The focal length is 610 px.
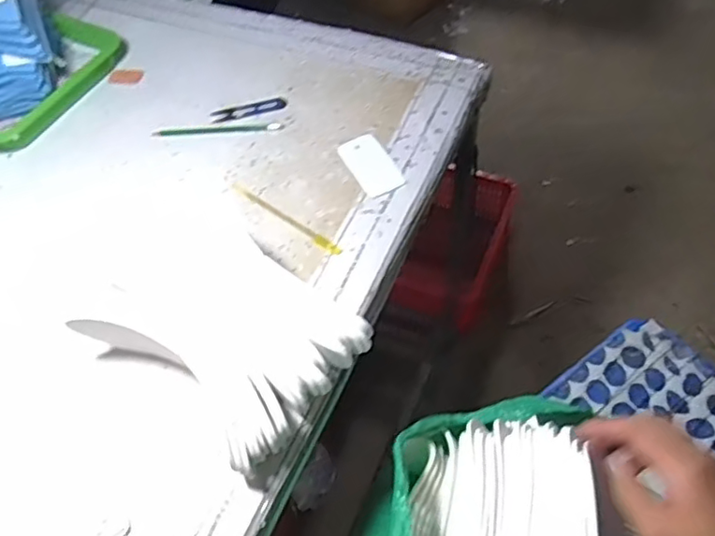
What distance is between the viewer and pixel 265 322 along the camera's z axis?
59.6cm

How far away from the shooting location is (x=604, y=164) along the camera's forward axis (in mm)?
2077

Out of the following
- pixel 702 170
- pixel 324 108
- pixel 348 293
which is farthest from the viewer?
pixel 702 170

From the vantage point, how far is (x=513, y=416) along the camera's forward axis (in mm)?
629

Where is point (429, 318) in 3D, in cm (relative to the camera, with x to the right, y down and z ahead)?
(18.4, 13.0, 156.4)

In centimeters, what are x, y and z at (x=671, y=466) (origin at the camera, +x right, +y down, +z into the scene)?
(22.3, 14.1, 43.2)

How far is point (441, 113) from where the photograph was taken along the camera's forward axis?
827 millimetres

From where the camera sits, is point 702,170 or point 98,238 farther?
point 702,170

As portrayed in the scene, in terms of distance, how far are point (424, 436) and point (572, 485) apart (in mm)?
163

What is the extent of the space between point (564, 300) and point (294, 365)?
1.210 meters

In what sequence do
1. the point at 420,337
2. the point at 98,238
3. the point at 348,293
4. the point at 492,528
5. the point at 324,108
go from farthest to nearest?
the point at 420,337, the point at 324,108, the point at 98,238, the point at 348,293, the point at 492,528

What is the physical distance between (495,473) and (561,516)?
0.249 ft

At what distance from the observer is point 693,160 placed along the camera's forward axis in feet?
6.194

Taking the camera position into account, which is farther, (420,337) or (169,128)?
(420,337)

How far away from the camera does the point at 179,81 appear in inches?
36.70

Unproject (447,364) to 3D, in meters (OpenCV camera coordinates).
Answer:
(0.231, 0.247, 1.557)

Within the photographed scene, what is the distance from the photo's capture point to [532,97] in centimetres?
220.9

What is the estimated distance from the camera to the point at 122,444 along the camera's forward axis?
603 millimetres

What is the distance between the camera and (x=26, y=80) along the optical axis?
842 millimetres

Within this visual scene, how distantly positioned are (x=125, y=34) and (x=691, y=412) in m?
1.040

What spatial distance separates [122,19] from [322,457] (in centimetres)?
90.4

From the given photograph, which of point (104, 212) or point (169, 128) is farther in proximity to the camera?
point (169, 128)

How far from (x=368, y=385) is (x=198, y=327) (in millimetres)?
941
